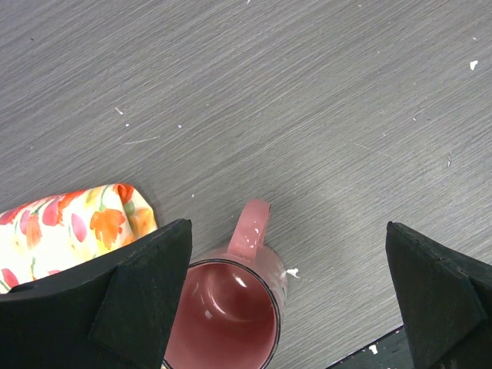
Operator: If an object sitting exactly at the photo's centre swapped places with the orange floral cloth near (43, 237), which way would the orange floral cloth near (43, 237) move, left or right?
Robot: right
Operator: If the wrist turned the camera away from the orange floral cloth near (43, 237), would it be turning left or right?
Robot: right
